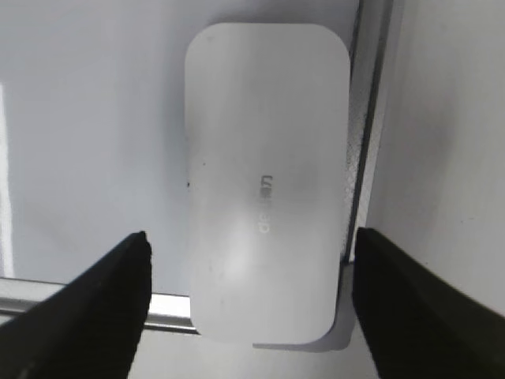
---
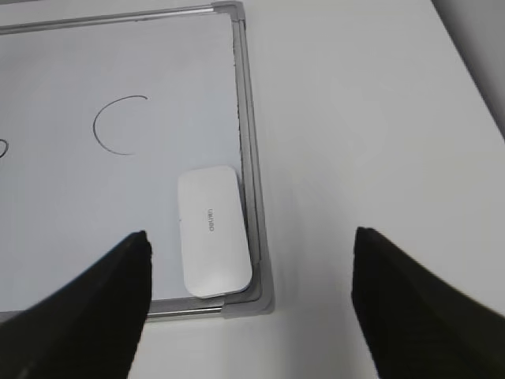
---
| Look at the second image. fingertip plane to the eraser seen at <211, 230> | 19.0 centimeters. |
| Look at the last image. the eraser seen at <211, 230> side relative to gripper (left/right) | Left. |
